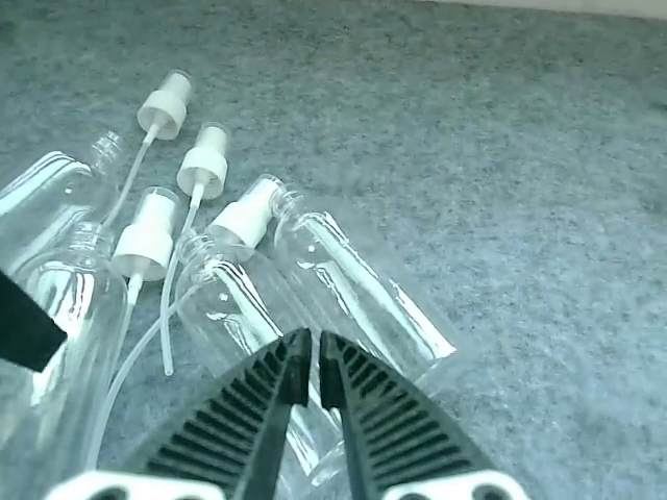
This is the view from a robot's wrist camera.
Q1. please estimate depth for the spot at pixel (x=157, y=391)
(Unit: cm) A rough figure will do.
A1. 18

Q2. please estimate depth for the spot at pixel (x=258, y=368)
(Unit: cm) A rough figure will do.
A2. 11

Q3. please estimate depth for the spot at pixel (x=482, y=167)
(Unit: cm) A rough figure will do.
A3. 27

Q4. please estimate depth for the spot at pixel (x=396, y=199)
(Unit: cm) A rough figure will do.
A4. 25

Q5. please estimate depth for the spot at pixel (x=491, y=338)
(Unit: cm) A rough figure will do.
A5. 21

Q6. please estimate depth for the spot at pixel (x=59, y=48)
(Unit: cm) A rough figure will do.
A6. 32

